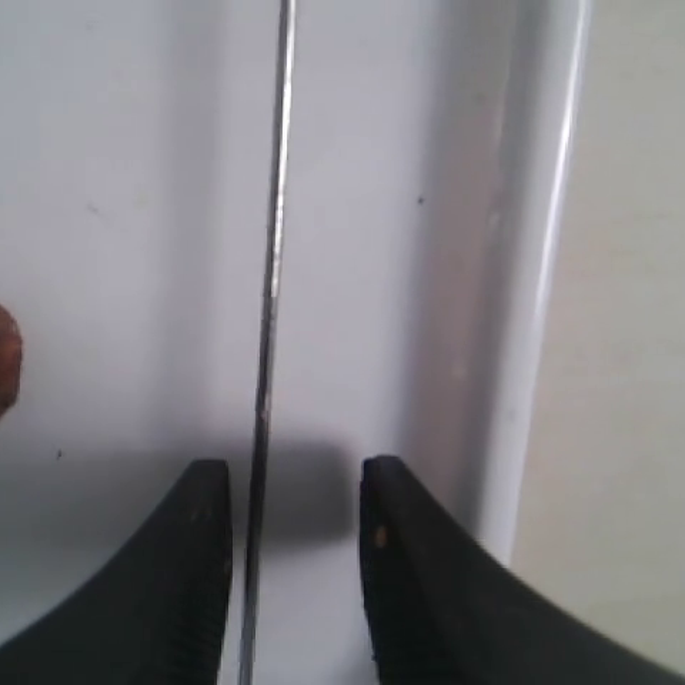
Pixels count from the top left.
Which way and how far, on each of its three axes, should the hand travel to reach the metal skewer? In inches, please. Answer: 0.3 inches to the left, 0.7 inches down, 0.1 inches forward
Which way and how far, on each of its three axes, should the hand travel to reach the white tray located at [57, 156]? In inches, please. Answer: 1.5 inches to the left, 2.3 inches up, 0.5 inches forward
